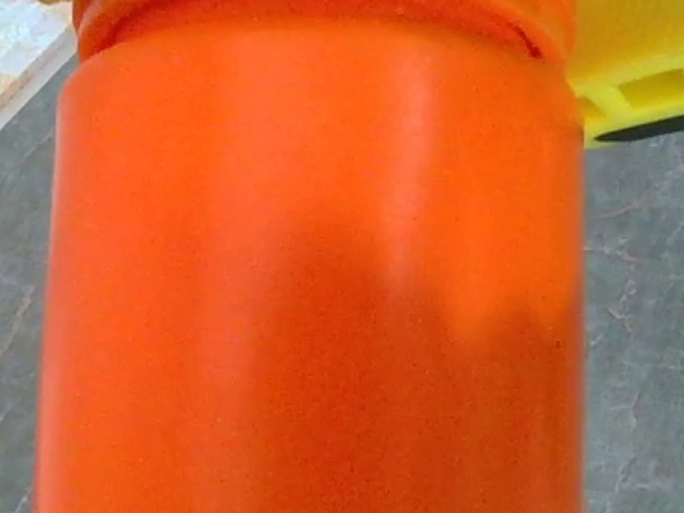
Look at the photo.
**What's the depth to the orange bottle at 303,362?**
approximately 0.054 m

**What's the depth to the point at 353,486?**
approximately 0.053 m

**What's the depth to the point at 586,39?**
approximately 0.086 m

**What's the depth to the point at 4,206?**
approximately 0.440 m

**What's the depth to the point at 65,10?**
approximately 0.544 m

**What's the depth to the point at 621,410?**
approximately 0.306 m

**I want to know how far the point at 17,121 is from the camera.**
approximately 0.483 m

